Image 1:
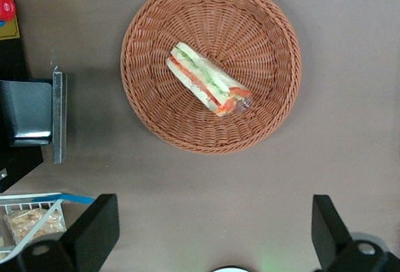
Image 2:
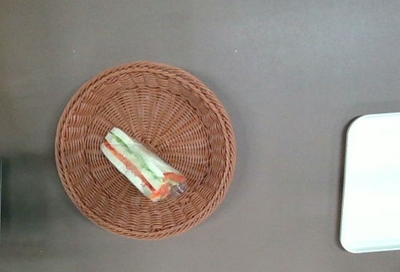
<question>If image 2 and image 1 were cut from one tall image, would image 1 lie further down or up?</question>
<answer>down</answer>
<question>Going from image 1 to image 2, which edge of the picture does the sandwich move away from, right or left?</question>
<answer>right</answer>
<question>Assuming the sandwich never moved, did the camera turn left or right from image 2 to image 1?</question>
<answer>left</answer>
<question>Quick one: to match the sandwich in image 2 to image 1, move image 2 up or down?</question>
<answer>up</answer>
